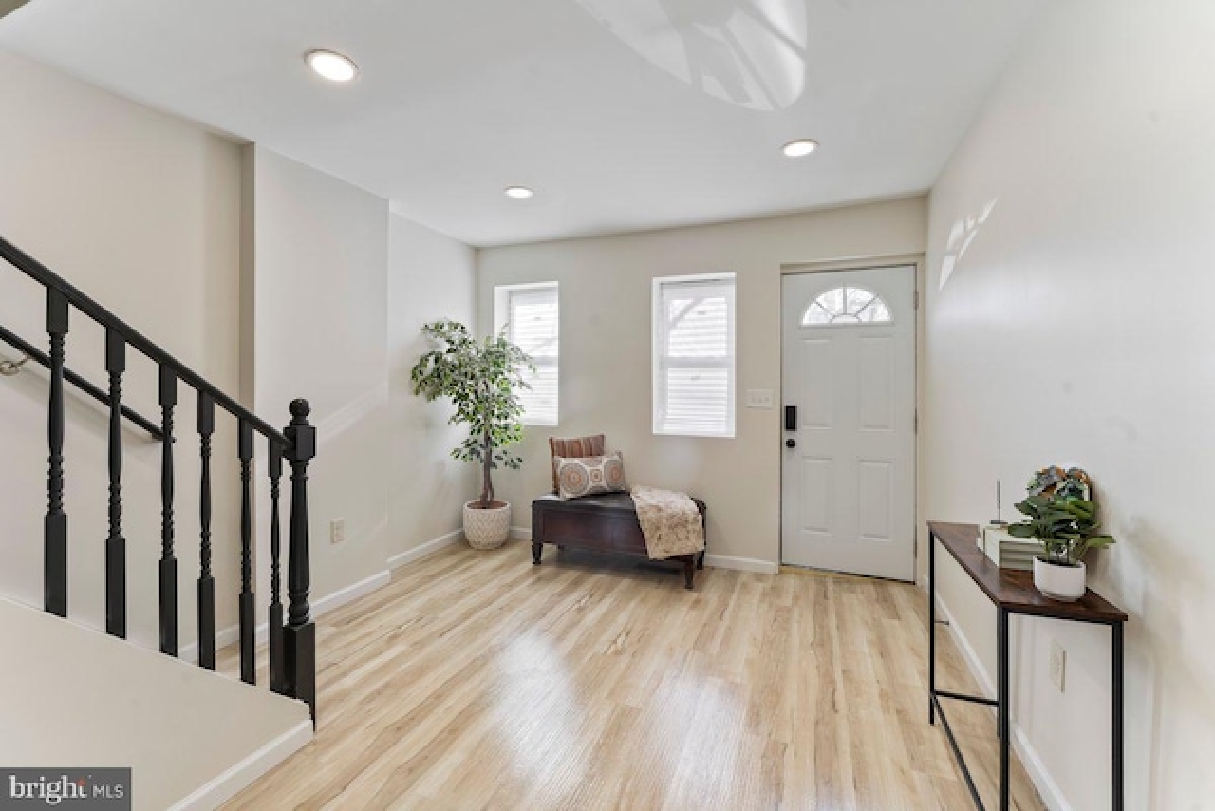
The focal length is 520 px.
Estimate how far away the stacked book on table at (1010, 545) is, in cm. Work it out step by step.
Opposite edges: (981, 527), (1038, 555)
True size ≈ 18.1 cm
Size in pixels = √((1038 - 981)² + (555 - 527)²) = 64 px
Depth = focal length × true size / size in pixels = 520 × 18.1 / 64 = 147.1 cm
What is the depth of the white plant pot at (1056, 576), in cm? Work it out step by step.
Opposite edges: (1032, 578), (1086, 578)
True size ≈ 13.1 cm
Size in pixels = 1086 - 1032 = 54 px
Depth = focal length × true size / size in pixels = 520 × 13.1 / 54 = 126.1 cm
